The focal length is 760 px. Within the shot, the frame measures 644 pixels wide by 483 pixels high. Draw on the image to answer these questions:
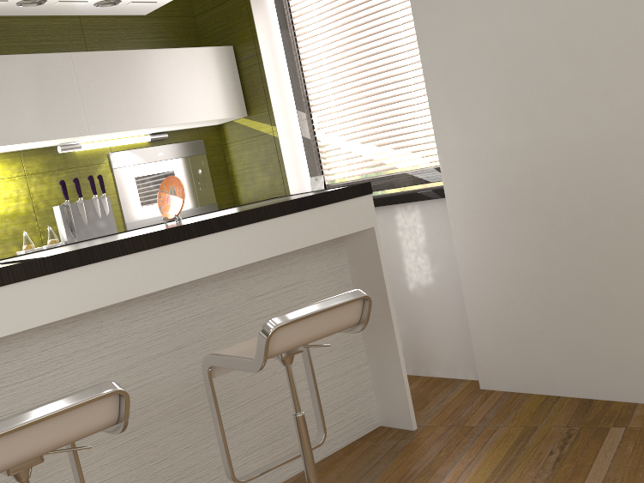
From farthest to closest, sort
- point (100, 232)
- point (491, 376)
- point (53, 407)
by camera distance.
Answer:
1. point (100, 232)
2. point (491, 376)
3. point (53, 407)

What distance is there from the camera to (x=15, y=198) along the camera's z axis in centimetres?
409

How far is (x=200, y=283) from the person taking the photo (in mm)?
2926

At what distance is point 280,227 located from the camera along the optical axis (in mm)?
2946

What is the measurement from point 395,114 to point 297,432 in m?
2.25

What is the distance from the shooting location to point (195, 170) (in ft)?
15.9

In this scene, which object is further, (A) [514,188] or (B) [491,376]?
(B) [491,376]

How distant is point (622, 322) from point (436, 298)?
1.08 meters

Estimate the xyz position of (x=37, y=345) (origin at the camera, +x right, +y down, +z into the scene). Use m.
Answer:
(-0.92, 0.34, 2.49)

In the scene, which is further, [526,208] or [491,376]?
[491,376]

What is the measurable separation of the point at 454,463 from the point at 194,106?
259 centimetres

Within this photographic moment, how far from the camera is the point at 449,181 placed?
363 cm

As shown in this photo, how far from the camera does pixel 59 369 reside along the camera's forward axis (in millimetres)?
2537

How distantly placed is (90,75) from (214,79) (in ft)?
2.60

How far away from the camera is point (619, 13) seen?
2.89m

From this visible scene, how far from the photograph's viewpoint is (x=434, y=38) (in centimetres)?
352

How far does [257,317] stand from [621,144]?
1612 mm

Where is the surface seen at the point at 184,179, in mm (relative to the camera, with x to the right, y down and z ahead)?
(-853, -384, 4788)

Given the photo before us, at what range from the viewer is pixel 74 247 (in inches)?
107

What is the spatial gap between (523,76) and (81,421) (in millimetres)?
2335

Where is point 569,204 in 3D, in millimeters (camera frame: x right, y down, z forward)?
(1054, -157, 3200)

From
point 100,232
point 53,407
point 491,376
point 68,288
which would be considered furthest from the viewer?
point 100,232

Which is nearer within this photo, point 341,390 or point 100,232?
point 341,390
